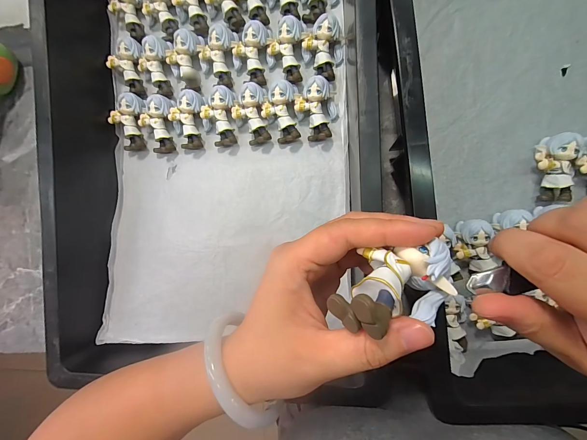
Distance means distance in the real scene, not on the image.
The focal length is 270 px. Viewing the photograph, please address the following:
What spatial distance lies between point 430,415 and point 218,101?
349 mm

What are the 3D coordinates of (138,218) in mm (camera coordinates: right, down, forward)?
(-182, -2, 319)

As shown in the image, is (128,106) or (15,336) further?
(15,336)

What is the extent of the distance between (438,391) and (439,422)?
20 mm

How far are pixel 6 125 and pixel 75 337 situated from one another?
1.024 ft

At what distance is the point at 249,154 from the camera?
1.029 feet

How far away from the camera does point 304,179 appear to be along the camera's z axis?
0.304 m

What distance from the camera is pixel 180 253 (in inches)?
11.85

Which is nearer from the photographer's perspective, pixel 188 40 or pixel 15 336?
pixel 188 40

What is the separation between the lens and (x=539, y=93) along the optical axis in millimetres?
274

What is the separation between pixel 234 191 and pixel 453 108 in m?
0.249

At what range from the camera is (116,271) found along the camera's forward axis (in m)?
0.310

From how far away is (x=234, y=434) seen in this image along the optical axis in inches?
20.05

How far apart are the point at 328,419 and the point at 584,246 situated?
0.634ft

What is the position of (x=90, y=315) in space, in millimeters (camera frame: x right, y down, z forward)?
(-209, 98, 279)

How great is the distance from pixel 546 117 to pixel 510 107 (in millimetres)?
35

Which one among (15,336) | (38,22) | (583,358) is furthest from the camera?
(15,336)

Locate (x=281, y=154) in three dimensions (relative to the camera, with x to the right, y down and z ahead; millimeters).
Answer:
(-13, -75, 309)

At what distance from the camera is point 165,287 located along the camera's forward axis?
0.980 feet

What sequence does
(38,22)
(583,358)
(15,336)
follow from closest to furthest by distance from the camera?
(583,358) → (38,22) → (15,336)

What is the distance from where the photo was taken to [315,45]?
0.919ft

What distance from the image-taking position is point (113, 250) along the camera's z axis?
31.1 cm
